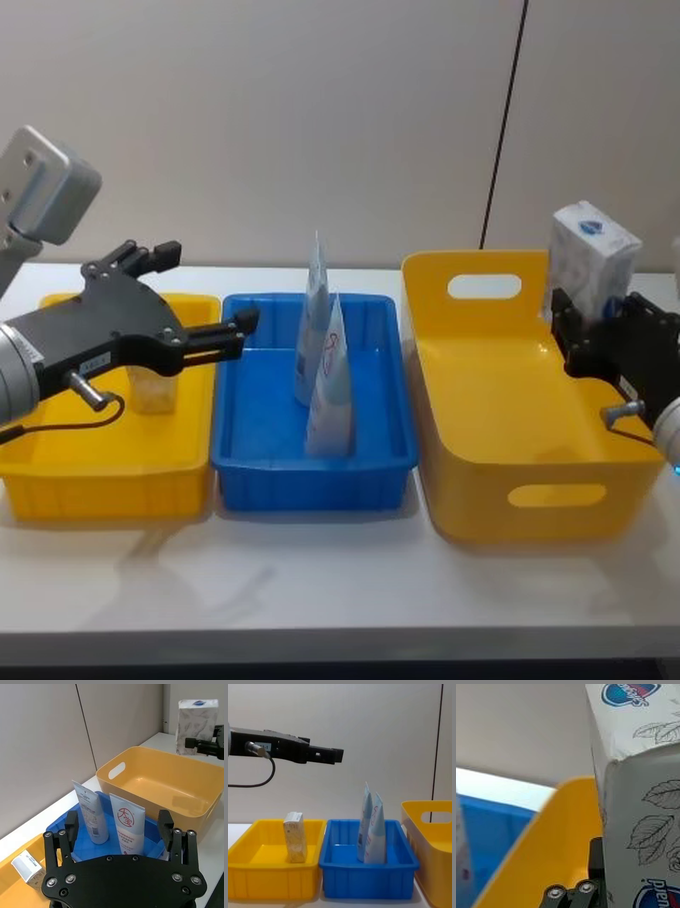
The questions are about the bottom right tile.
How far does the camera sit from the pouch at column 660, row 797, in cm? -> It's roughly 9.7 centimeters from the lens.
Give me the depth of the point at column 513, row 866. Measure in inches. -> 12.3 inches from the camera.
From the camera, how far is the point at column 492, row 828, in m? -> 0.445 meters.
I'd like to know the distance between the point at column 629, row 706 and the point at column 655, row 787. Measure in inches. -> Approximately 1.0 inches.
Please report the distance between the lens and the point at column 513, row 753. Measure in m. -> Estimated at 0.584 meters.
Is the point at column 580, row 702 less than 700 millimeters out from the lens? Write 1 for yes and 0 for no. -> 1
